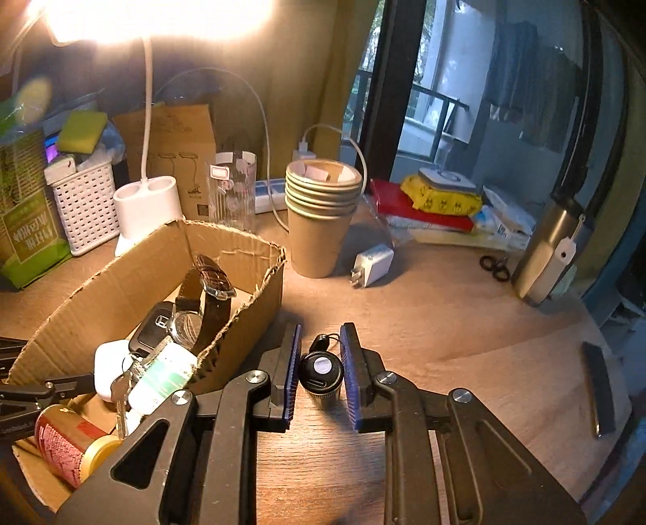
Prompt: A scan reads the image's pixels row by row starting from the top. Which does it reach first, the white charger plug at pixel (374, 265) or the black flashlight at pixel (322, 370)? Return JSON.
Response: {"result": "the white charger plug"}

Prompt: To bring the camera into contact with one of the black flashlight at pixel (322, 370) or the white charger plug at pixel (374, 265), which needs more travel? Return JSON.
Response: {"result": "the white charger plug"}

